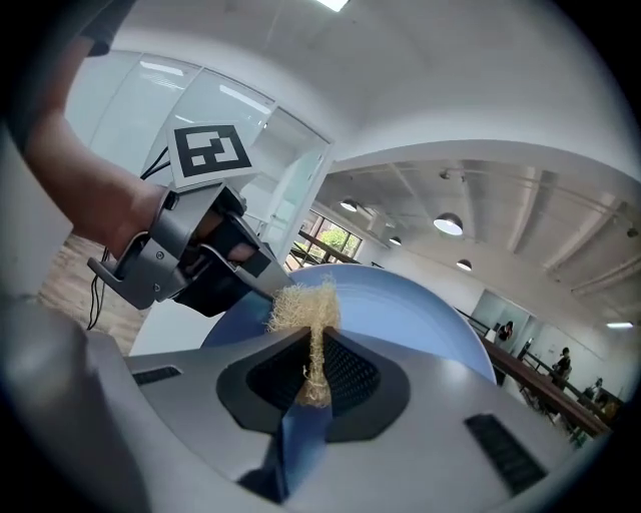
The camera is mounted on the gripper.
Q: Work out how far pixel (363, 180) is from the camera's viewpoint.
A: Approximately 497 cm.
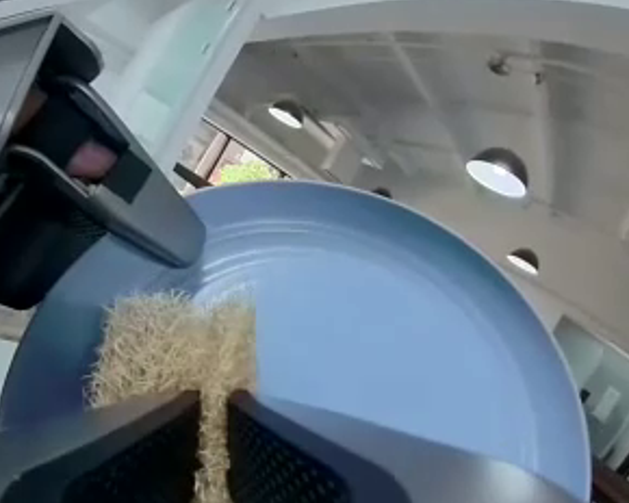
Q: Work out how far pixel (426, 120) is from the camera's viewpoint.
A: Approximately 521 cm.
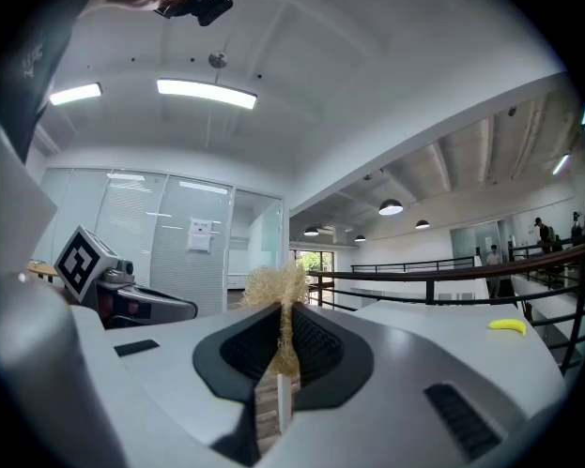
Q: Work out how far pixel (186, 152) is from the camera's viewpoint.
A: Approximately 196 cm.
